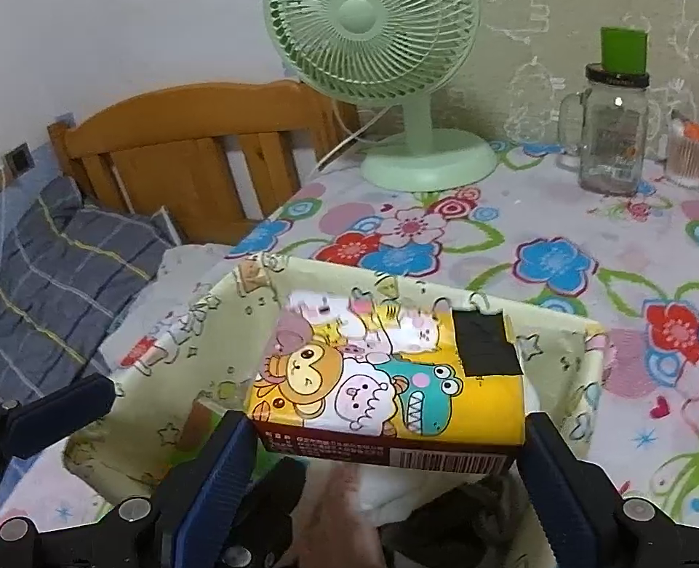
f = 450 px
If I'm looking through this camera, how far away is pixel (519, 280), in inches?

approximately 13.8 in

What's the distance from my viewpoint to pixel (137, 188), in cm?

approximately 101.8 cm

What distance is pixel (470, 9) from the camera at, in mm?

approximately 348 mm

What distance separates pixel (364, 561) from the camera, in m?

approximately 0.174 m

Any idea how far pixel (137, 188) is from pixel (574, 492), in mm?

approximately 1142 mm

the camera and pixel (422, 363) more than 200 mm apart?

nope

